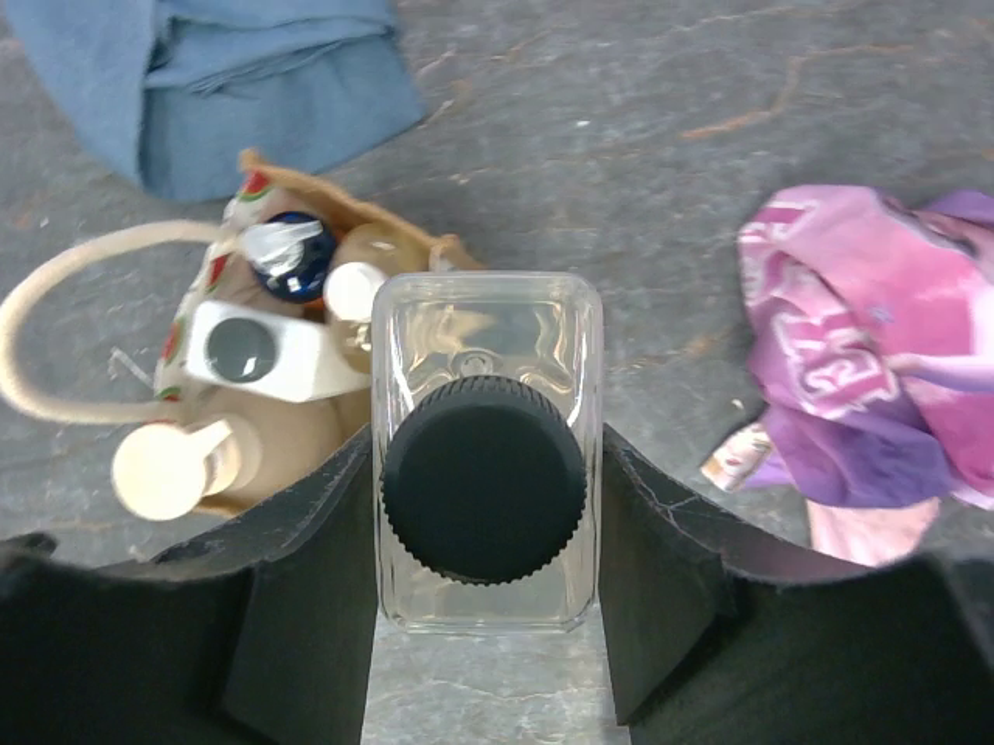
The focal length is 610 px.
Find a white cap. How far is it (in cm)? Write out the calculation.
Position in the image: (353, 283)
Edge pixels: (340, 316), (364, 263)
Apparent span = √((364 − 340)² + (316 − 263)²) = 58 px
Actual span ≈ 3.1 cm
Distance from the camera = focal length × actual span ÷ apparent span = 610 × 3.1 ÷ 58 = 32.6 cm
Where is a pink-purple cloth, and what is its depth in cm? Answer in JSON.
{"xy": [867, 291], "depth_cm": 40.4}
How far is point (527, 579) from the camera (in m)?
0.126
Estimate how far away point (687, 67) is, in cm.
48.1
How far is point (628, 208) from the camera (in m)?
0.486
